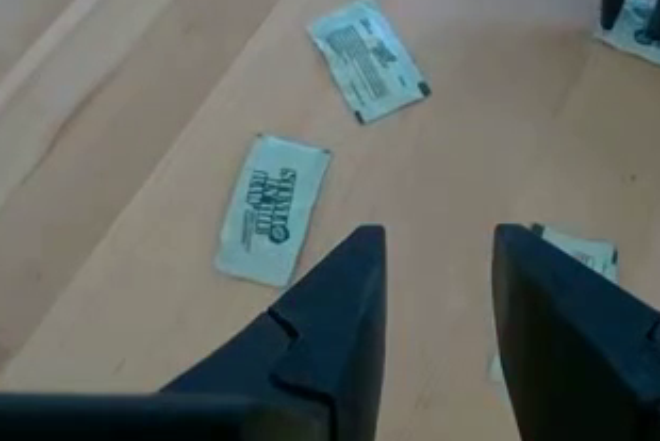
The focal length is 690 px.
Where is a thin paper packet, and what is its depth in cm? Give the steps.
Position in the image: (277, 184)
Edge pixels: (248, 278), (292, 140)
Size in pixels = sqrt((292 - 248)^2 + (278 - 140)^2) = 145 px
True size: about 6.1 cm
Depth = focal length * true size / size in pixels = 690 * 6.1 / 145 = 29.0 cm
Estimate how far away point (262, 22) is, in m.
0.33
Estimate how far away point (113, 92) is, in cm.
31.5
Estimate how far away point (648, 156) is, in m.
0.28
